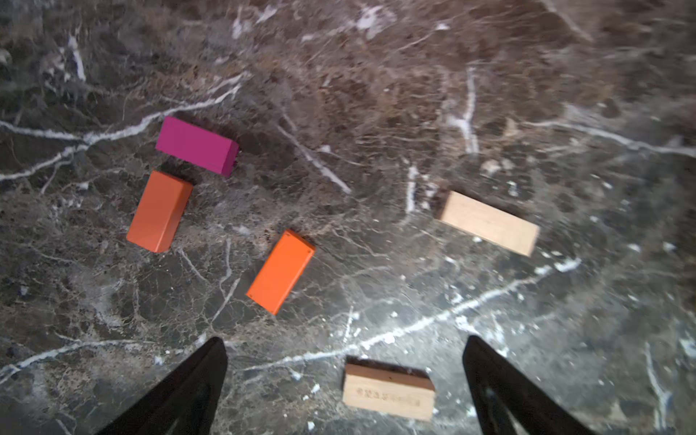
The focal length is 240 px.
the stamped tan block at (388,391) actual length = 7 cm
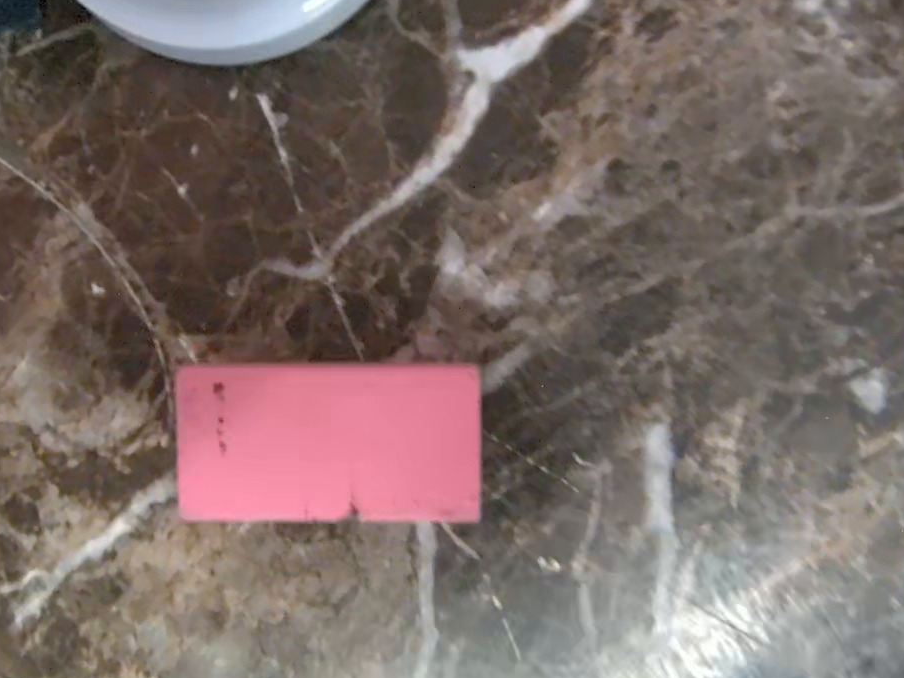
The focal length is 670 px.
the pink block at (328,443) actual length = 6 cm
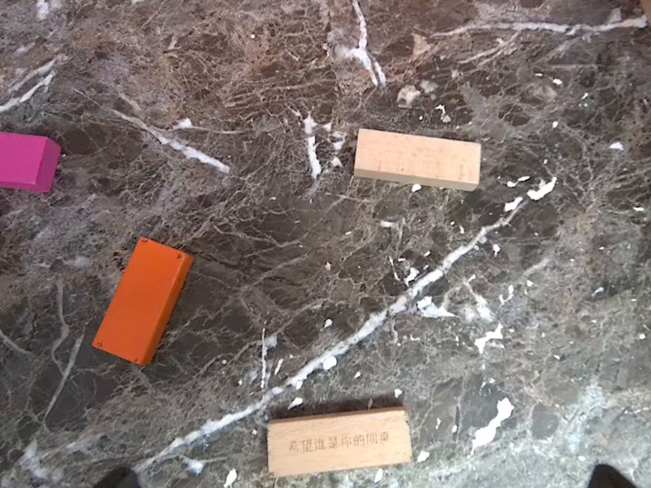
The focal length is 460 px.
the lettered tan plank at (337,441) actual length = 7 cm
